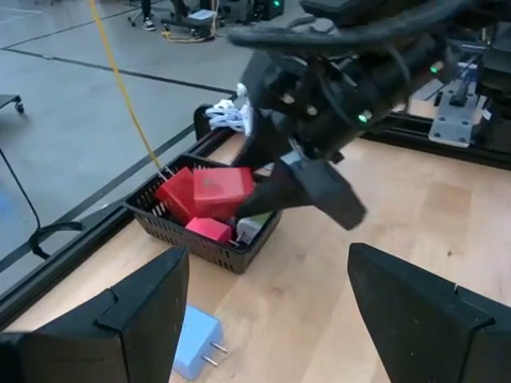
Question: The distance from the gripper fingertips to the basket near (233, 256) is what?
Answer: 22.2 centimeters

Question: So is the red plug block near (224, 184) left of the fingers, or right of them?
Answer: left

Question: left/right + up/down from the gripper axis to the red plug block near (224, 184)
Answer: left 2.1 centimeters, down 4.6 centimeters

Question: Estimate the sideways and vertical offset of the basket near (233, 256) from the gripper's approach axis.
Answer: left 1.2 centimeters, down 11.1 centimeters

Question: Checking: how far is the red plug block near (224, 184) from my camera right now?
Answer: 32.5 centimeters

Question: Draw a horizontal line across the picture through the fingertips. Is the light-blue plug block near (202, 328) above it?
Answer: no

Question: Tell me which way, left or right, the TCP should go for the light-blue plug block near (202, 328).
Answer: left

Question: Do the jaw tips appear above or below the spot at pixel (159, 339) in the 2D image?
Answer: above

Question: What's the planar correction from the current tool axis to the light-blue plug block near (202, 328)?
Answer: left 3.7 centimeters, down 14.0 centimeters

